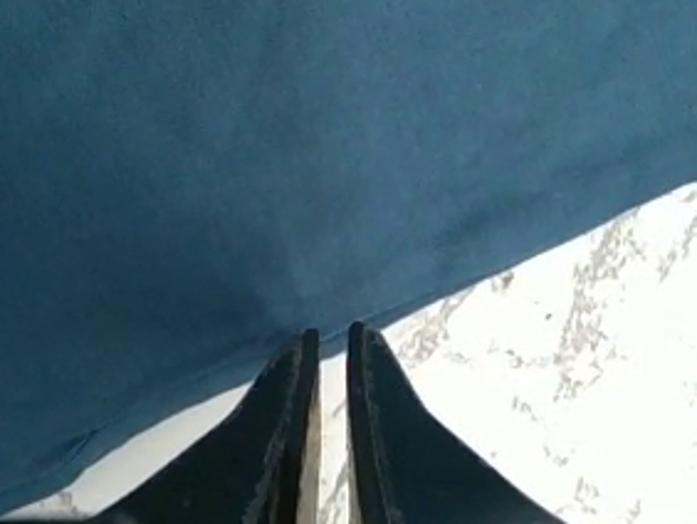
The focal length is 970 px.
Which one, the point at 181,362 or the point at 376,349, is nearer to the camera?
the point at 376,349

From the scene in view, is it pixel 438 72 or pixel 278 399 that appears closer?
pixel 278 399

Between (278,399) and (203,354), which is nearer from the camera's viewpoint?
(278,399)

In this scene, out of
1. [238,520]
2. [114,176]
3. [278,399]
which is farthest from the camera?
[114,176]

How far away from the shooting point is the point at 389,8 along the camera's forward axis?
0.15 m

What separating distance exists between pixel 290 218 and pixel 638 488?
12.1 cm

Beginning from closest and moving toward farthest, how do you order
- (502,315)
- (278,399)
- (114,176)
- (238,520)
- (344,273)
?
(238,520), (278,399), (114,176), (344,273), (502,315)

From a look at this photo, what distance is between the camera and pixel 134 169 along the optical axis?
139 mm

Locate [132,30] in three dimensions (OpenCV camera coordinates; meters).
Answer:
(-0.030, -0.032, 0.131)

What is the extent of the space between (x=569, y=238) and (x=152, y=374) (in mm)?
80

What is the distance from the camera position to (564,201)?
6.92 inches

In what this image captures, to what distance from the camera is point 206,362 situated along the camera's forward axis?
15.7cm

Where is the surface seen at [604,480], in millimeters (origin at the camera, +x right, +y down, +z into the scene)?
(57, 49, 219)

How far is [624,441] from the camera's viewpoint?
0.708 ft

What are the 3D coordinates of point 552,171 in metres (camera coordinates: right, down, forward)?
(0.036, -0.016, 0.171)

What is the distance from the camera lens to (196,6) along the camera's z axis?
0.436ft

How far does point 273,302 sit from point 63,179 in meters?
0.04

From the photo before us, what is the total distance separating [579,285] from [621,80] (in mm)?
42

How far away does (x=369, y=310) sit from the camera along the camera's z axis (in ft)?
0.55

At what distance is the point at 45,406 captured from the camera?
14.8 centimetres

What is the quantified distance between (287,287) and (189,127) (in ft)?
0.11

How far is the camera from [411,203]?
16.1 cm
